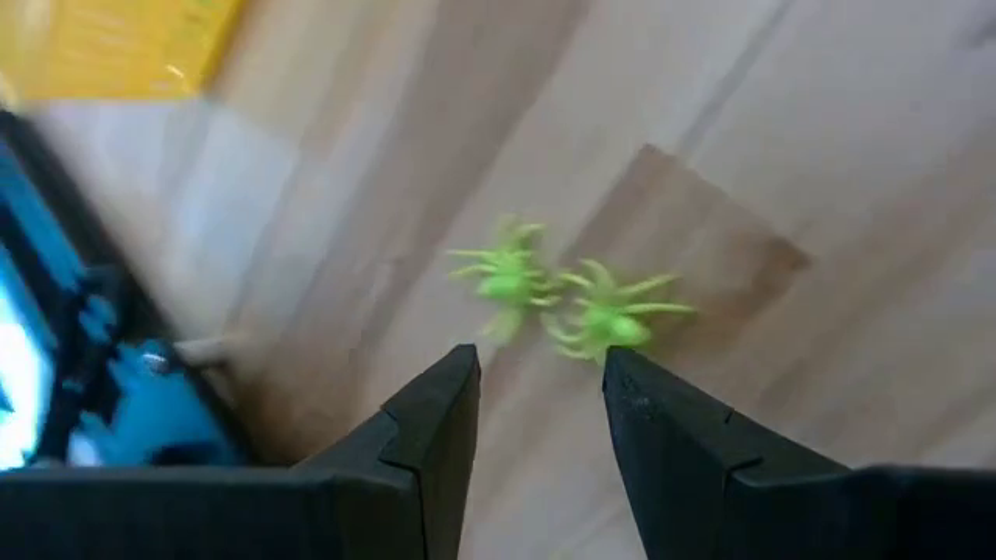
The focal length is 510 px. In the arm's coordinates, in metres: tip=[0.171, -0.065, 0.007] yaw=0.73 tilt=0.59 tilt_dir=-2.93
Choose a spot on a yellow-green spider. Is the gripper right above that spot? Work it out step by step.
Yellow-green spider: pixel (610, 327)
Going straight down, the gripper lands at: (585, 353)
Gap right in the picture ≈ 0.007 m
Gap up in the picture ≈ 0.007 m
Picture right, in the arm's axes = (cos(yaw), sin(yaw)) = (cos(0.73), sin(0.73)) = (0.745, 0.667)
Picture up, in the arm's axes = (-sin(yaw), cos(yaw)) = (-0.667, 0.745)
Move = gap right · picture right + gap up · picture up = 0.007 · (0.745, 0.667) + 0.007 · (-0.667, 0.745) = (0.001, 0.010) m
New position = tip + move = (0.171, -0.065) + (0.001, 0.010) = (0.172, -0.055) m
Distance to move = √(0.001² + 0.010²) = 0.010 m
Lined up (within 0.02 m)? 0.010 < 0.02, so yes
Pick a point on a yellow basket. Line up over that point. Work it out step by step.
Yellow basket: pixel (109, 49)
Going straight down, the gripper lands at: (585, 353)
Gap right in the picture ≈ -0.151 m
Gap up in the picture ≈ 0.094 m
Picture right, in the arm's axes = (cos(yaw), sin(yaw)) = (cos(0.73), sin(0.73)) = (0.745, 0.667)
Picture up, in the arm's axes = (-sin(yaw), cos(yaw)) = (-0.667, 0.745)
Move = gap right · picture right + gap up · picture up = -0.151 · (0.745, 0.667) + 0.094 · (-0.667, 0.745) = (-0.175, -0.031) m
New position = tip + move = (0.171, -0.065) + (-0.175, -0.031) = (-0.004, -0.096) m
Distance to move = √((-0.175)² + (-0.031)²) = 0.178 m
Lined up before the move (within 0.02 m)? 0.178 ≥ 0.02, so no
